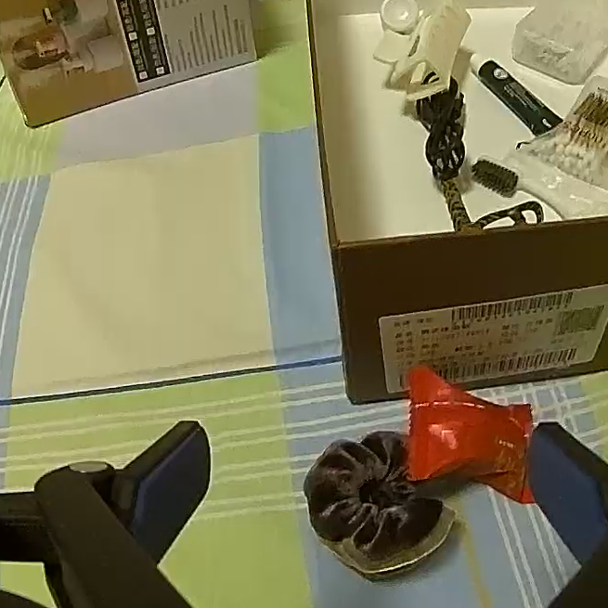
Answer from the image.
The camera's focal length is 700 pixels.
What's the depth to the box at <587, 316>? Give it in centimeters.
Approximately 28.7 cm

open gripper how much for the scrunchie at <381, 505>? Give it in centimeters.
Approximately 4.3 cm

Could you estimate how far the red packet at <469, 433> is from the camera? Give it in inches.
Approximately 11.0 in

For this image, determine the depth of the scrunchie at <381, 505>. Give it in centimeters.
Approximately 26.1 cm

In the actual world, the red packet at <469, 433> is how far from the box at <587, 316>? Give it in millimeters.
Approximately 71 mm

